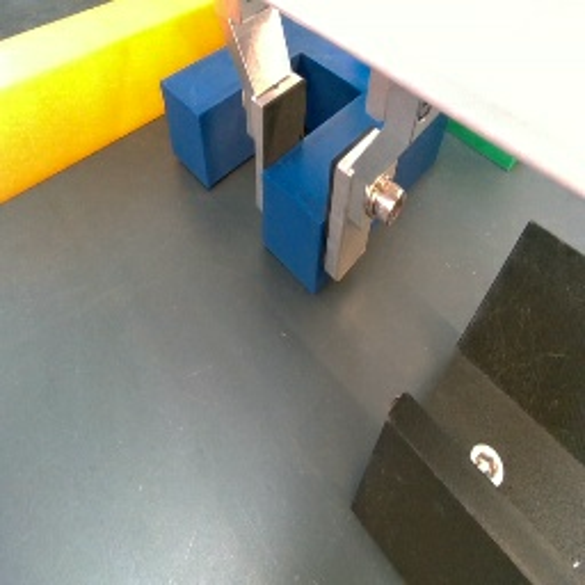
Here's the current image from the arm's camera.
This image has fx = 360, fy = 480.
Relative to the camera, the fixture at column 490, row 460 sits at a depth of 0.103 meters.
Relative to the camera, the spot at pixel column 156, row 350 sits at a depth of 0.134 meters.
Relative to the camera, the spot at pixel column 85, row 321 sits at a depth of 0.140 meters.
Relative to the camera, the spot at pixel column 460, row 218 sits at a depth of 0.171 meters.
Relative to the camera, the spot at pixel column 501, row 209 sits at a depth of 0.174 meters.
Relative to the camera, the spot at pixel column 193, row 309 sits at a depth of 0.143 meters.
The photo places the spot at pixel column 286, row 401 at a depth of 0.125 meters.
